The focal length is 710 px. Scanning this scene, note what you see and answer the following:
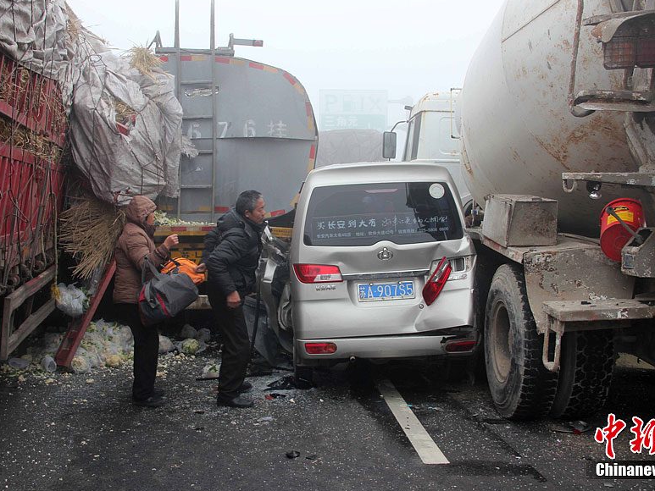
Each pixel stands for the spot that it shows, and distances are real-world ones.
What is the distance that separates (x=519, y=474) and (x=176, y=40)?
246 inches

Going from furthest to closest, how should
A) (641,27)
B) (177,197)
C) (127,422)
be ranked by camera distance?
1. (177,197)
2. (127,422)
3. (641,27)

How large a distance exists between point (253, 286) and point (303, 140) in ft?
9.90

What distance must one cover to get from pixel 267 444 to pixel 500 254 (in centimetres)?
234

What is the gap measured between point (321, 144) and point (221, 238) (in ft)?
55.1

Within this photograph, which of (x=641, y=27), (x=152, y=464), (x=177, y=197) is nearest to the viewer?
(x=641, y=27)

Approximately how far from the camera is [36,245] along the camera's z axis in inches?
219

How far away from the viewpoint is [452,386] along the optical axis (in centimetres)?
594

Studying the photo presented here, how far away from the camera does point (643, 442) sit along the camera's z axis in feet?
14.5

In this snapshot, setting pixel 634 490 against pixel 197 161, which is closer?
pixel 634 490

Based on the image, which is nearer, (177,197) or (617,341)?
(617,341)

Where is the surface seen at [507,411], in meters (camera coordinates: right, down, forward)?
(1.24, 1.15, 4.89)

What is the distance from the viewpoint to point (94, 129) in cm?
674

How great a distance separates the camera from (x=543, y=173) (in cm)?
521

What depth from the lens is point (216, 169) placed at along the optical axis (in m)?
8.22

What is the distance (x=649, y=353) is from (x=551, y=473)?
3.65ft

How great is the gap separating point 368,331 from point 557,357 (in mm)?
1597

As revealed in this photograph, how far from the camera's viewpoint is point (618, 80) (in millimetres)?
3939

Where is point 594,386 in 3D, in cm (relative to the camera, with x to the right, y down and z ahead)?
(169, 89, 450)

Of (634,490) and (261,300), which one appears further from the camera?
(261,300)

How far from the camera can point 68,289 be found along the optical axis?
6.63 m

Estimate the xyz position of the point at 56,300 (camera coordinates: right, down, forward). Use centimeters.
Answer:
(-245, 50, 637)

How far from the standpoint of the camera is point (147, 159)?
7.42 meters
